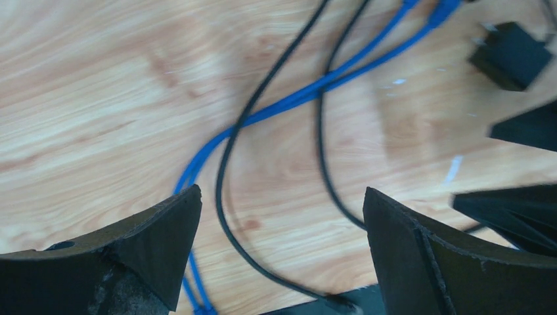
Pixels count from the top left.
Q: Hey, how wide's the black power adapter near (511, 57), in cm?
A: Roughly 5.1 centimeters.
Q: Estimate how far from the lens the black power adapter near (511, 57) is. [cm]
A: About 22.5 centimeters.
